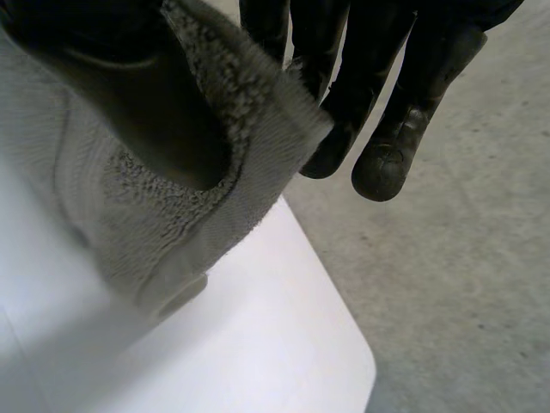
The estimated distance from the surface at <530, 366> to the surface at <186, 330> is 23.3 inches.
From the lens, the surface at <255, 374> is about 16.1 inches away.
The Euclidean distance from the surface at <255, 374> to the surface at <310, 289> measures 9.5 inches.
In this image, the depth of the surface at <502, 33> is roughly 20.9 inches.
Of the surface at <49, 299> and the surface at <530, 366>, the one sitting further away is the surface at <530, 366>.
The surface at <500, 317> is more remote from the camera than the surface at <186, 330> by 8.7 inches.
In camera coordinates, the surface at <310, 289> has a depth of 24.7 inches.
